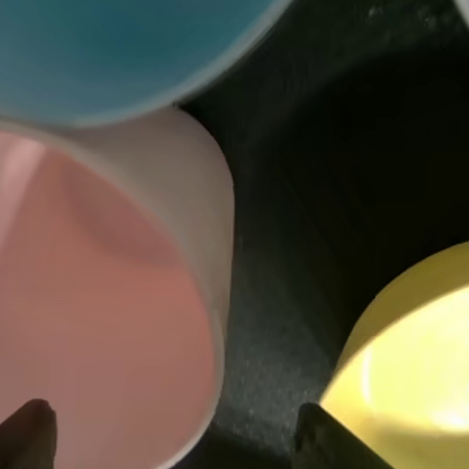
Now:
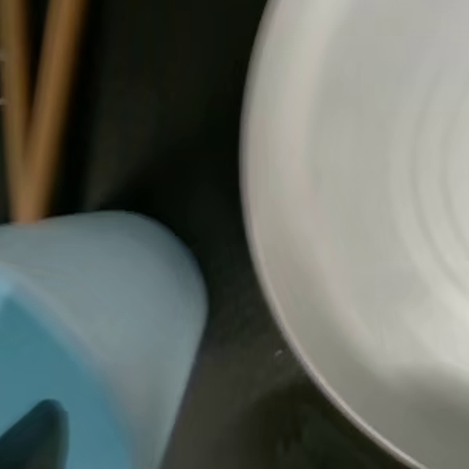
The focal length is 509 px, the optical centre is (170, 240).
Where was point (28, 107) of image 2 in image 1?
out of view
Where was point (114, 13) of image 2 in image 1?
out of view
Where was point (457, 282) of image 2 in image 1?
out of view
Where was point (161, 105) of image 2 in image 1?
out of view
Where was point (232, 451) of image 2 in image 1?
[284, 156]
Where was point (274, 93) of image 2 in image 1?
out of view
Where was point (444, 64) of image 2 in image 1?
out of view
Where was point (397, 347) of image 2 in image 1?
out of view
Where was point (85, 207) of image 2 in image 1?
out of view
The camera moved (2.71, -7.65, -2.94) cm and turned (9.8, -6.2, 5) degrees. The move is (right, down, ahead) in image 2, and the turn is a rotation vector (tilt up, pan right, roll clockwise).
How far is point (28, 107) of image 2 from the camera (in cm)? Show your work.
Match in image 1: out of view, so can't triangulate
Depth by eye ≈ 16.5 cm
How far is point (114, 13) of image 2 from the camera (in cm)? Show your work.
Match in image 1: out of view, so can't triangulate
Depth by eye ≈ 15.3 cm
